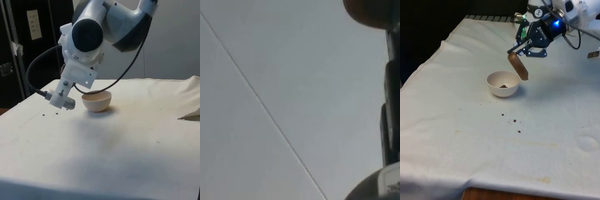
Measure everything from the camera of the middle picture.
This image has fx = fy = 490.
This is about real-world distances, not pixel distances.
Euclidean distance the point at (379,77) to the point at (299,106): 8.3 inches
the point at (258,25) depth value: 44.6 inches
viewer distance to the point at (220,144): 44.8 inches
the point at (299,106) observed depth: 45.7 inches
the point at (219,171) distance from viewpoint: 44.9 inches
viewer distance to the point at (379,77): 46.9 inches
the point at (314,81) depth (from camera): 45.8 inches
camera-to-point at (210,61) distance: 44.2 inches
